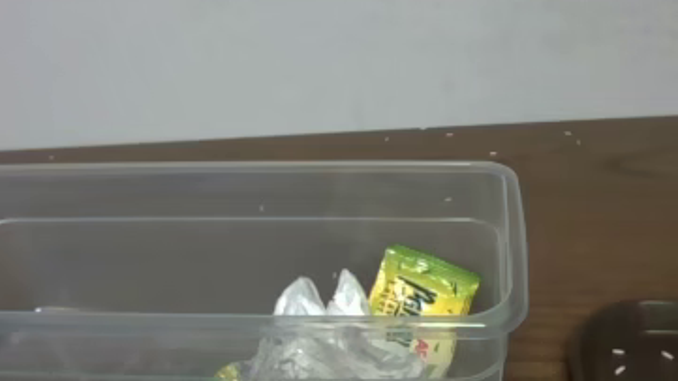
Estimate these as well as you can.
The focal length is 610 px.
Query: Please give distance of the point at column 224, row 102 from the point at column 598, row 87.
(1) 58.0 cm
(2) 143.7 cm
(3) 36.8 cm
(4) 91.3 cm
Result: (3) 36.8 cm
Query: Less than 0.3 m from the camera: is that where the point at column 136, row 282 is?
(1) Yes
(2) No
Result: (2) No
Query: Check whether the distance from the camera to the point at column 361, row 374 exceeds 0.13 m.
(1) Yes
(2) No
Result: (1) Yes
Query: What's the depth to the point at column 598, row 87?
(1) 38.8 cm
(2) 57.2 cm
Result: (2) 57.2 cm
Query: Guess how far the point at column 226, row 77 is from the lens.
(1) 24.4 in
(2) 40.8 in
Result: (1) 24.4 in
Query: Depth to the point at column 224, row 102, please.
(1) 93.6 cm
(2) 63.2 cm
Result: (2) 63.2 cm
